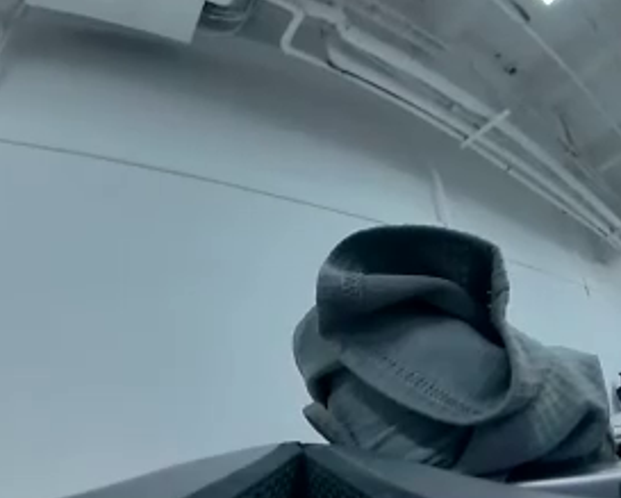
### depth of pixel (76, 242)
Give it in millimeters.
Around 1124mm.

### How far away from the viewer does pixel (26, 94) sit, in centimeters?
Around 128.5cm.

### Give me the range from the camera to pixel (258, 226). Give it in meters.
Around 1.552m.

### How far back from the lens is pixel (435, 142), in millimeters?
Around 2851mm.

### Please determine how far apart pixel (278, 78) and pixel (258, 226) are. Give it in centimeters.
Around 122.8cm.

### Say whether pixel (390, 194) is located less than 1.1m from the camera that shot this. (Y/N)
N.

